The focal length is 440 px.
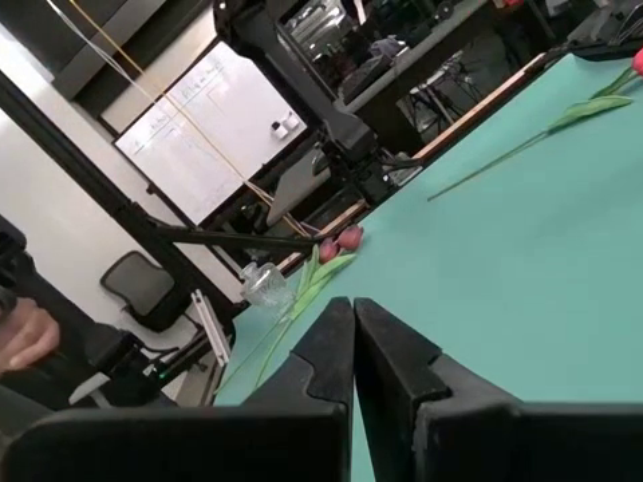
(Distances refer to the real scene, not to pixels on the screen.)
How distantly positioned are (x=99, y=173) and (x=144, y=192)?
10.050 ft

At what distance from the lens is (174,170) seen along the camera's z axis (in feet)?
11.552

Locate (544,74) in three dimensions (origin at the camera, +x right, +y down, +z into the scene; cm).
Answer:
(36.5, -27.4, 71.0)

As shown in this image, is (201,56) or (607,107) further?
(201,56)

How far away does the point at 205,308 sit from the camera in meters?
0.785

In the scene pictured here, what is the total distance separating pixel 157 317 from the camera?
12.113 feet

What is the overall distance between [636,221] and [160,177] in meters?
3.602

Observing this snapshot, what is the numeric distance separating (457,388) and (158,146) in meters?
3.736

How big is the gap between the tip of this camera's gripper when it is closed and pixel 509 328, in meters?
0.272

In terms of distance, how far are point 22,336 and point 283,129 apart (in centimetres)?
318.3

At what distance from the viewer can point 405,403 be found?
64mm

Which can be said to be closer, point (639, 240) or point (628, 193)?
point (639, 240)

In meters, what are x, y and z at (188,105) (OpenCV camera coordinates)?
(-1.044, -1.064, 3.379)

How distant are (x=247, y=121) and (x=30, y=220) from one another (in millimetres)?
1738

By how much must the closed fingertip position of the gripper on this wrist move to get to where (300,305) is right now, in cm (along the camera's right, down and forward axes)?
(-4.2, 8.3, 57.0)

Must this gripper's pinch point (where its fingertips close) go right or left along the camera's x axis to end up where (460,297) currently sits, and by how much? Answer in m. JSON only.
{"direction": "right", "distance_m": 0.122}

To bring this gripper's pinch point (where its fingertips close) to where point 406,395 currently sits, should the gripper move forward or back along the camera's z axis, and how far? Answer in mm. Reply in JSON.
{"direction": "back", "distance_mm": 46}

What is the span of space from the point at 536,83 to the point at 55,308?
97.1cm

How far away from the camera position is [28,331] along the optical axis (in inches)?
15.58

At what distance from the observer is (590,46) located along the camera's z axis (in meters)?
0.628

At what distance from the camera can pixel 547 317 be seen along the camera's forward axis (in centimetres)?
32.1

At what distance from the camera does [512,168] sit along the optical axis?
541mm

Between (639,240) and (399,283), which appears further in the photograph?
(399,283)

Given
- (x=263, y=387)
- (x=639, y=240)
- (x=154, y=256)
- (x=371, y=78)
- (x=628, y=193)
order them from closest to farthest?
(x=263, y=387)
(x=639, y=240)
(x=628, y=193)
(x=154, y=256)
(x=371, y=78)

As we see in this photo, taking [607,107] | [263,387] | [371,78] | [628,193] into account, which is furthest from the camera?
[371,78]

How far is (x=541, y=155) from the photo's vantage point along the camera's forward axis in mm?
515

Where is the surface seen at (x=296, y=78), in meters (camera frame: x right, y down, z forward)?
(-0.039, -0.252, 0.672)
